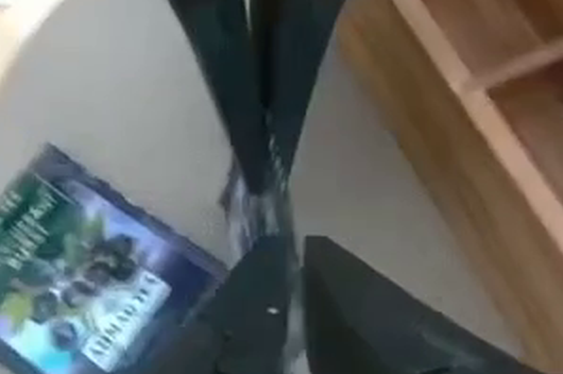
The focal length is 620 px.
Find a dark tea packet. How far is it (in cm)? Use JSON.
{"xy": [70, 282], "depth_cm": 19.9}
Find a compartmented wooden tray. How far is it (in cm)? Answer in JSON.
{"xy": [492, 21], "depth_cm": 24.2}
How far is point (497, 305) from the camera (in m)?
0.205
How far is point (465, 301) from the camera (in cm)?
20.5
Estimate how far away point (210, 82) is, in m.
0.140
